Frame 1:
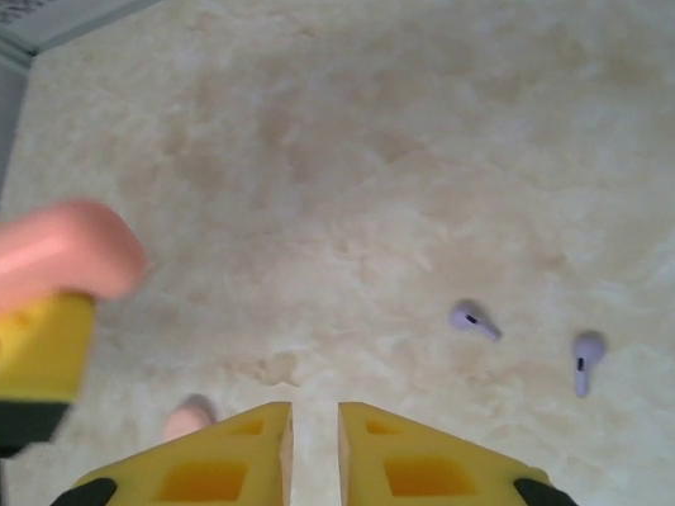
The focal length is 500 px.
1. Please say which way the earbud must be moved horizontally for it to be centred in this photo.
Left.
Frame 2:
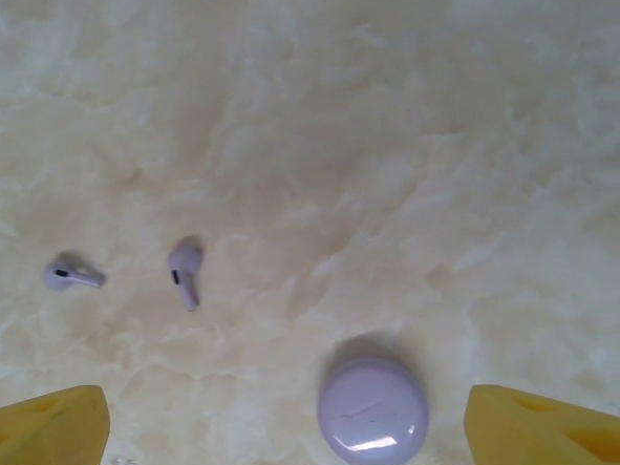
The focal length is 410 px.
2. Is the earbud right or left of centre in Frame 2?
Left.
